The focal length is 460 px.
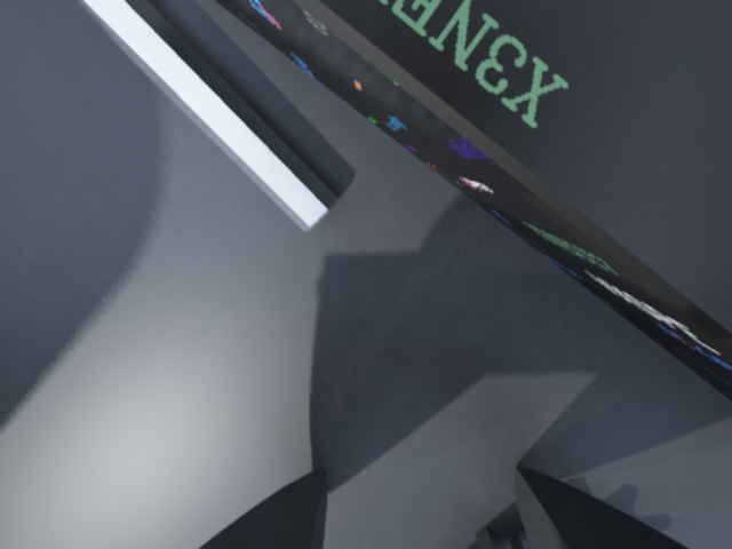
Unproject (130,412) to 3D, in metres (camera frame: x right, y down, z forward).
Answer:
(-0.052, 0.030, 0.102)

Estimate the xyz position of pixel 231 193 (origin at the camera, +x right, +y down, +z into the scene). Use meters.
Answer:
(-0.026, -0.016, 0.089)

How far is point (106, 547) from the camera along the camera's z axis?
11.2cm

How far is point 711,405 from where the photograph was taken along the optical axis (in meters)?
0.101

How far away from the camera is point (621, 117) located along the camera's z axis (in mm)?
29

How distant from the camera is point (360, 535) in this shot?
0.363 feet

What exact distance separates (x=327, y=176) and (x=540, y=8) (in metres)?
0.064

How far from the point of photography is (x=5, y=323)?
96 millimetres

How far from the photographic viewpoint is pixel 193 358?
99mm

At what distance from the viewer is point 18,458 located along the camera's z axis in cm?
10.5

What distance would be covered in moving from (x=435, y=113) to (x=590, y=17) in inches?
0.41

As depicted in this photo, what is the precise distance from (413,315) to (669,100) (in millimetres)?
71

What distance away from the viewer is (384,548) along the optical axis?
0.366 ft

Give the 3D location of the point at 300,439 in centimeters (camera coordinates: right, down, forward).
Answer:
(-1.5, 3.7, 10.4)

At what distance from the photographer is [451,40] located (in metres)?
0.027
